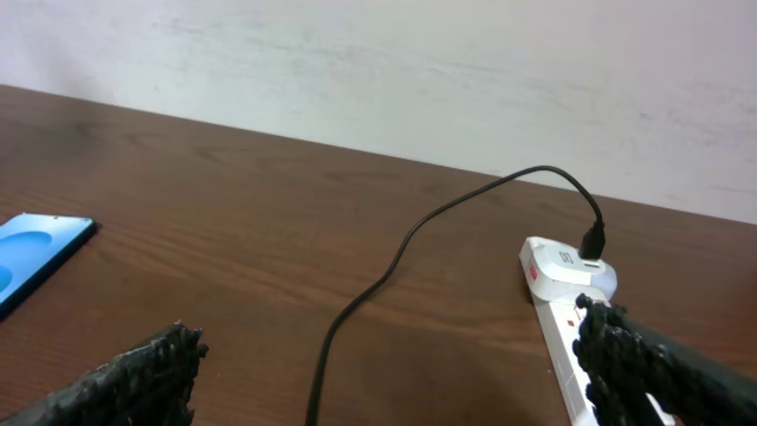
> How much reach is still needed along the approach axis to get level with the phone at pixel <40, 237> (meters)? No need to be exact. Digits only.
0.23
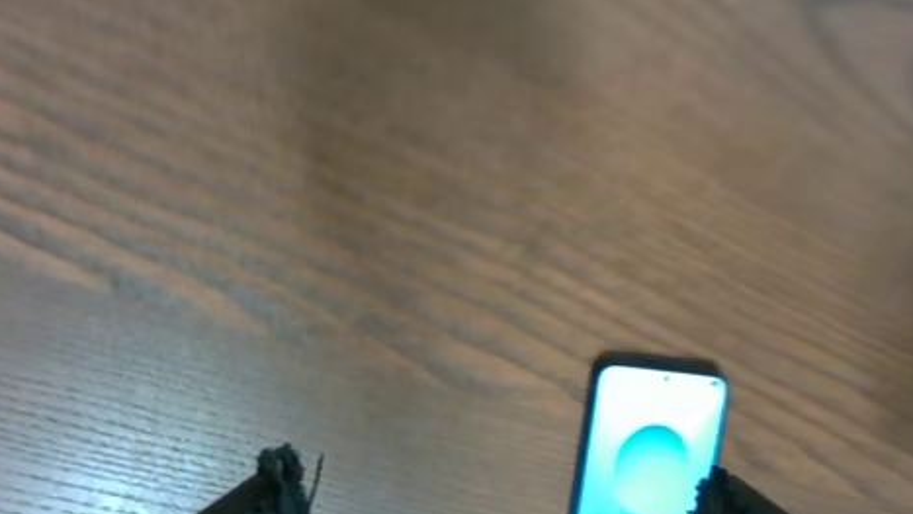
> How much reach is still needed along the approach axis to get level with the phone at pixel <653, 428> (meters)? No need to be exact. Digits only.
0.17
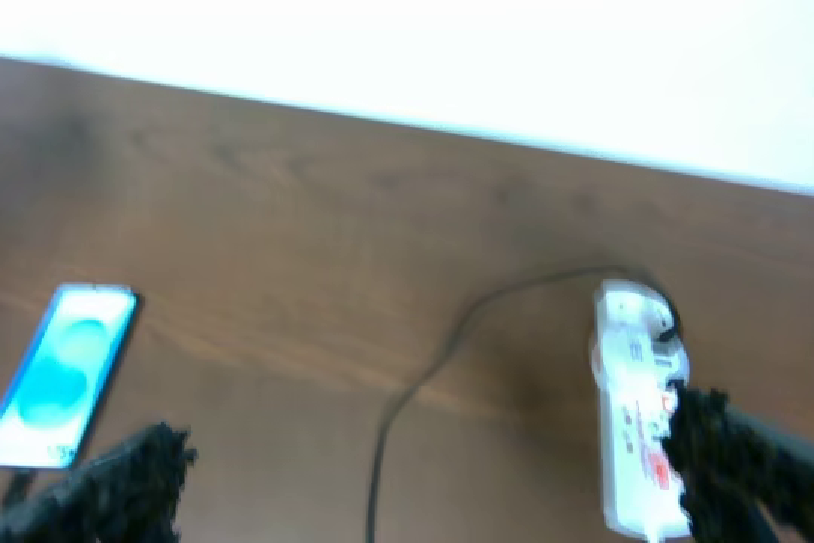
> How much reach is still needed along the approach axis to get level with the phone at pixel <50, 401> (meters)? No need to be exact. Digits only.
0.24
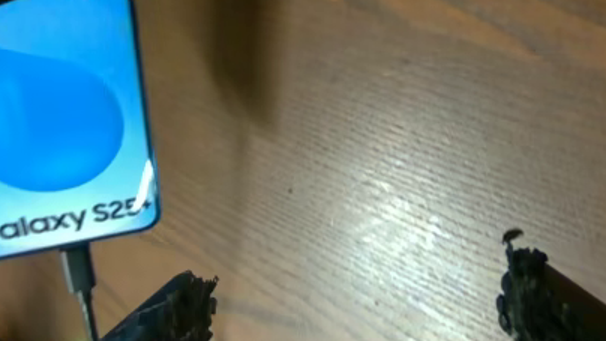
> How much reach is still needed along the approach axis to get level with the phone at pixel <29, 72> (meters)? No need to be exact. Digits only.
0.10
